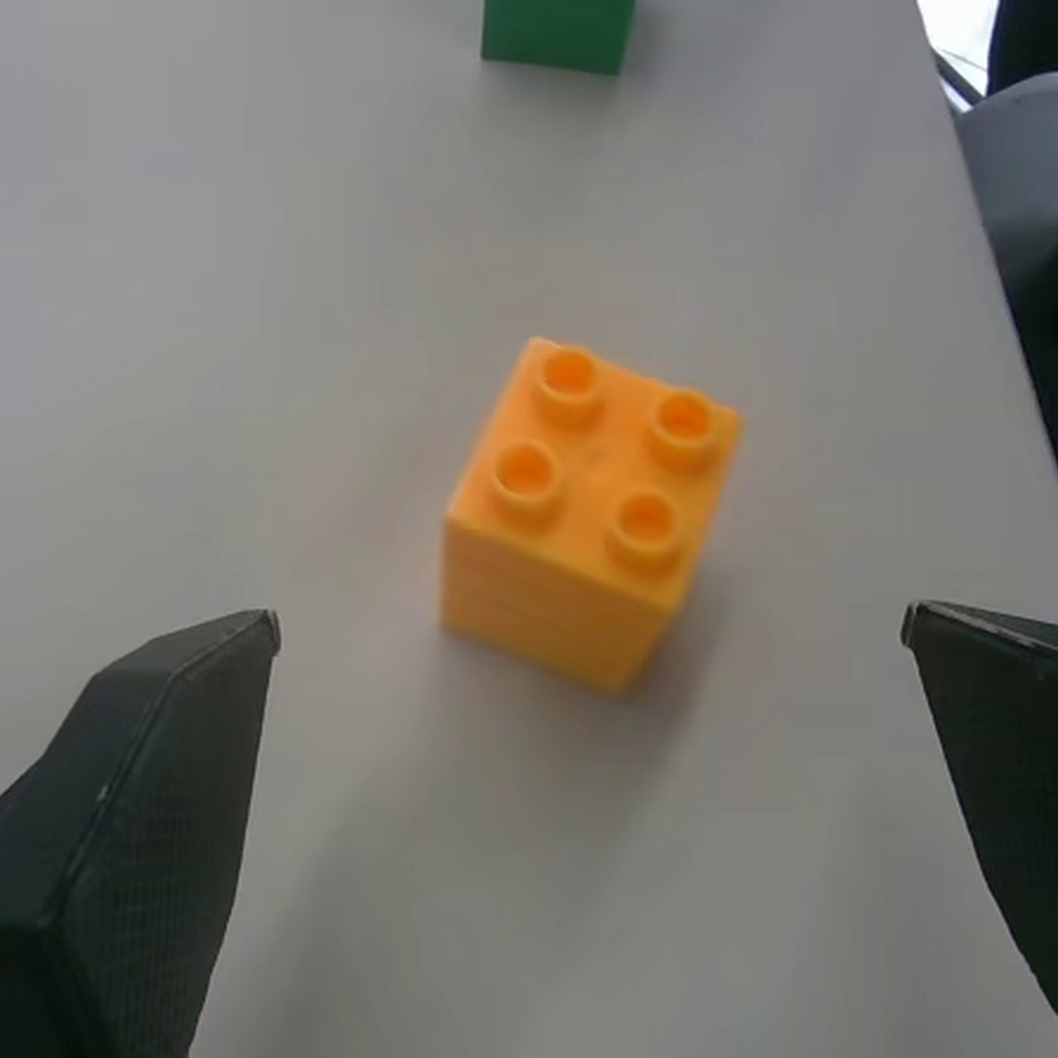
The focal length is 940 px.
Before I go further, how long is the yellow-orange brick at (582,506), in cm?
Somewhere around 4.3 cm.

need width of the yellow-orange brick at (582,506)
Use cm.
Close to 2.9 cm.

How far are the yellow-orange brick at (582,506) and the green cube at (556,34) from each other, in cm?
Around 13.2 cm.

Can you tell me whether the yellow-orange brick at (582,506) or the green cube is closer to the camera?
Should be the yellow-orange brick.

